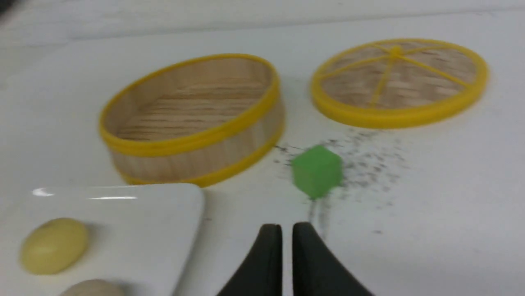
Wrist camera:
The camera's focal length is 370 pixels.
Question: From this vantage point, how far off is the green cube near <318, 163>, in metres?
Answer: 0.35

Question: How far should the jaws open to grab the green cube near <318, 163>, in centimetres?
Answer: 5

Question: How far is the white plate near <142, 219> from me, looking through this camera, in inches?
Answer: 15

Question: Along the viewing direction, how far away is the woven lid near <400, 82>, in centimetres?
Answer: 45

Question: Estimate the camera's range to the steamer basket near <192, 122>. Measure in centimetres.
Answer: 47

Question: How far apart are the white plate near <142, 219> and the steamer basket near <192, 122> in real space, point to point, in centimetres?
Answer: 15

